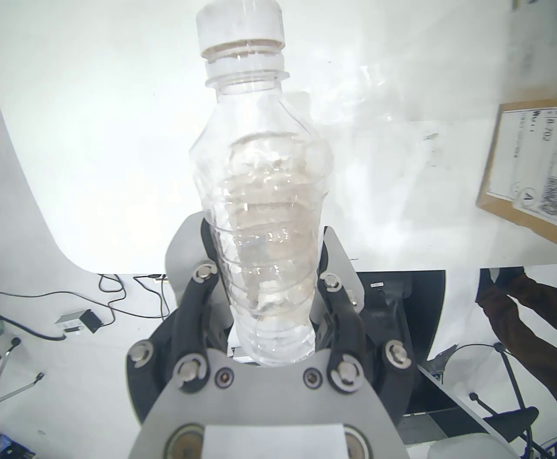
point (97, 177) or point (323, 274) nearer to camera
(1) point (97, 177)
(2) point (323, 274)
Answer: 2
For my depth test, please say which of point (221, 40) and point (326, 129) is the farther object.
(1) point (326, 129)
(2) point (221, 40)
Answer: 1
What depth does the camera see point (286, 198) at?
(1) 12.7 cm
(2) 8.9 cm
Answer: 2
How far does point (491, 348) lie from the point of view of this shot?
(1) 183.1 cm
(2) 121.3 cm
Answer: 2
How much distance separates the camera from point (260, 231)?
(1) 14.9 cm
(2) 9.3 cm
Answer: 2
